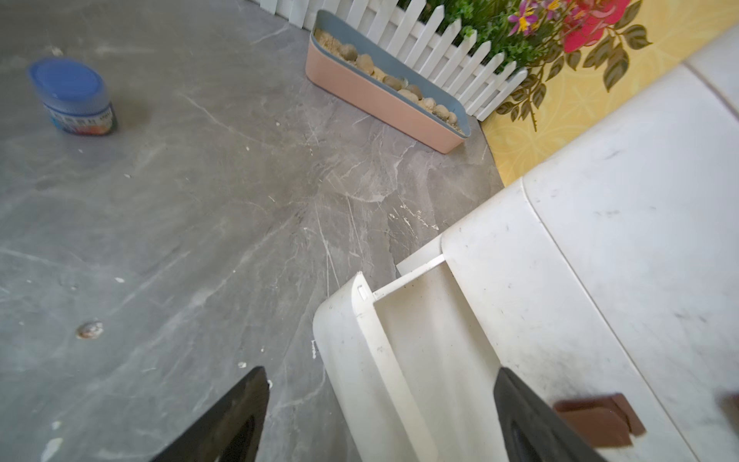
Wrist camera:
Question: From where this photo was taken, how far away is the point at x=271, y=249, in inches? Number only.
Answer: 8.7

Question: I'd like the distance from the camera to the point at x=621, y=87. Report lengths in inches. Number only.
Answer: 15.5

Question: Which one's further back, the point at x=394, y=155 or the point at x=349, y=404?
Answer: point at x=394, y=155

